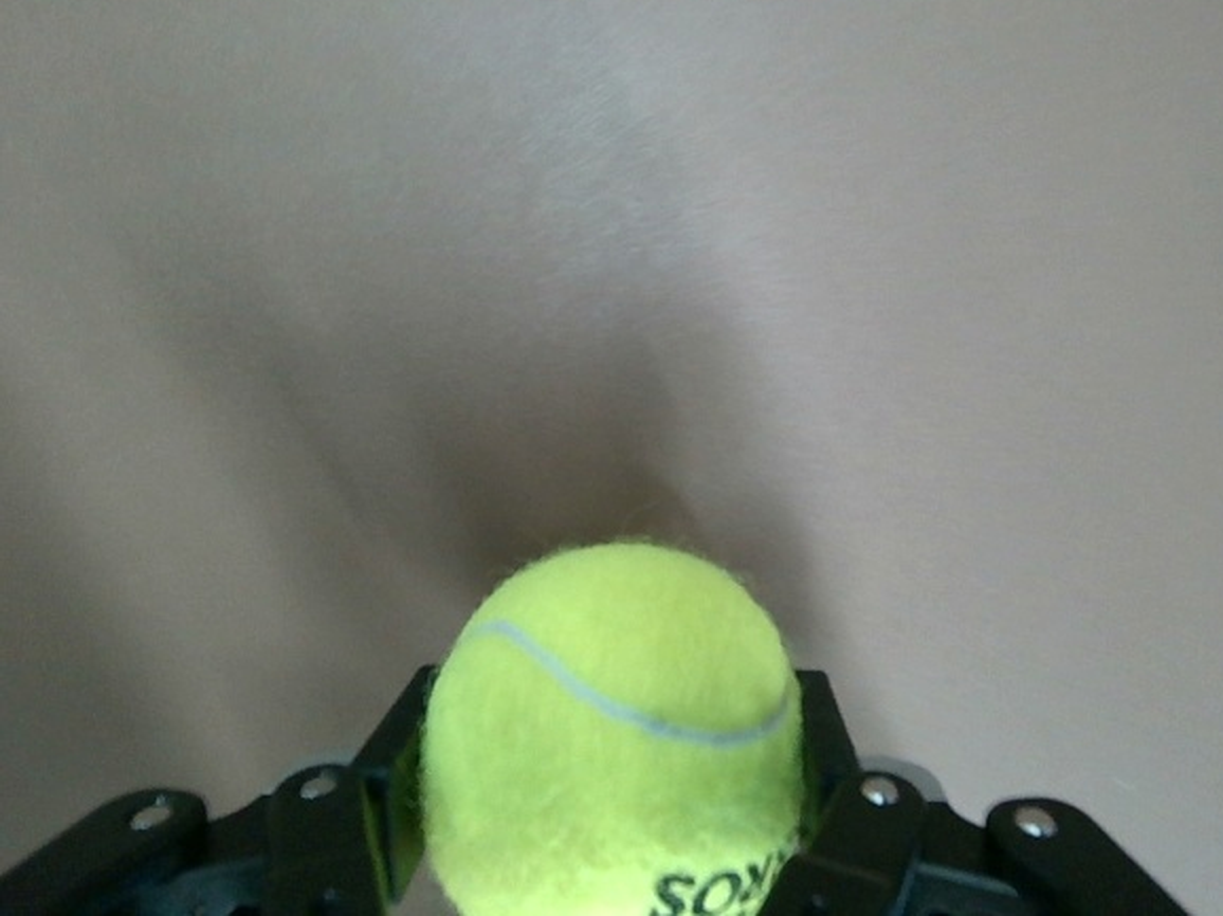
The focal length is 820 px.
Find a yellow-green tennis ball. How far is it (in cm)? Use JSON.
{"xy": [614, 773], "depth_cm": 11.8}
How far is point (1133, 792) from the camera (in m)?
0.206
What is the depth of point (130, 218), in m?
0.167
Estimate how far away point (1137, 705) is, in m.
0.203
